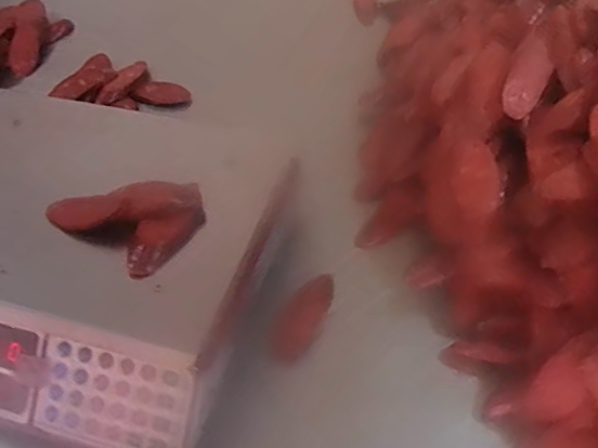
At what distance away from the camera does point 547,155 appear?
0.544 m

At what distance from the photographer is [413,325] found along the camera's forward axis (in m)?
0.612

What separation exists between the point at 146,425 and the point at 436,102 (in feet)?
1.304

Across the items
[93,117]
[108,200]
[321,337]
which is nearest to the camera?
[108,200]

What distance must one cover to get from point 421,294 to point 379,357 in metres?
0.083

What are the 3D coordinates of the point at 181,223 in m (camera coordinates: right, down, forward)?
(-0.103, 0.000, 0.543)

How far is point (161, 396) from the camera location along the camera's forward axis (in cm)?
49.7

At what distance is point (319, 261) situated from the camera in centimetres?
65.6

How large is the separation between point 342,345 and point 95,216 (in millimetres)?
260

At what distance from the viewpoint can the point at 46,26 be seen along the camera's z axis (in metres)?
0.962

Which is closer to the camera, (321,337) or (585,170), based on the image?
(585,170)

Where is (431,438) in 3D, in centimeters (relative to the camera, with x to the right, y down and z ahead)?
(11.6, 18.8, 54.4)

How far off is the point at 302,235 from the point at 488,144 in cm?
21.2

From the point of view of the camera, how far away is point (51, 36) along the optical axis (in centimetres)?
95.7

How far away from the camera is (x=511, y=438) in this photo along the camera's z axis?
533mm

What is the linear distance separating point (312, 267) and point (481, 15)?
0.327 m

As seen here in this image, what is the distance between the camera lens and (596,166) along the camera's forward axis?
1.572ft

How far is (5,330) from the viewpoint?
0.528 m

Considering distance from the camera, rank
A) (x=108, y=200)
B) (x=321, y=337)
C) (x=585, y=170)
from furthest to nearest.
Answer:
(x=321, y=337)
(x=108, y=200)
(x=585, y=170)

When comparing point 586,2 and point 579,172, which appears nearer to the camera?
point 579,172

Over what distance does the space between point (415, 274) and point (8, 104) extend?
50.9 cm

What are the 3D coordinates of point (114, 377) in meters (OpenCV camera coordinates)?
(-0.150, 0.124, 0.505)

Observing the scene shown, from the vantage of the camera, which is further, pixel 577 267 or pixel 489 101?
pixel 489 101
